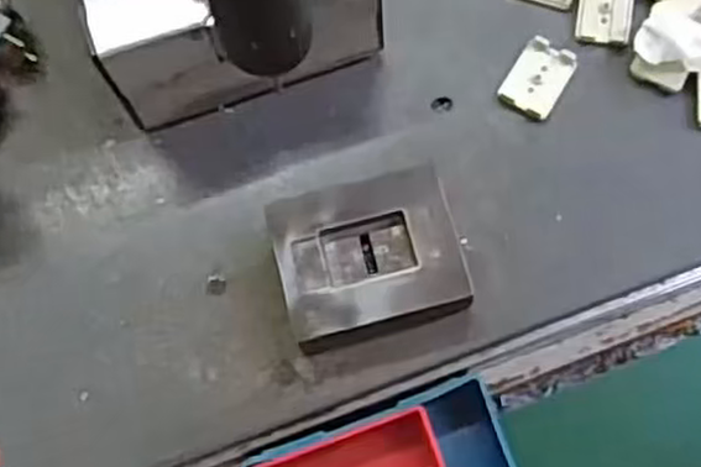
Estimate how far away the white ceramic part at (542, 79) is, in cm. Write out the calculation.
Endpoints: (565, 48), (524, 117)
Actual size ≈ 4.0 cm
Apparent size = √((565 - 524)² + (117 - 48)²) = 80 px
Focal length ≈ 900 px
Depth = focal length · actual size / apparent size = 900 · 4.0 / 80 = 45.0 cm
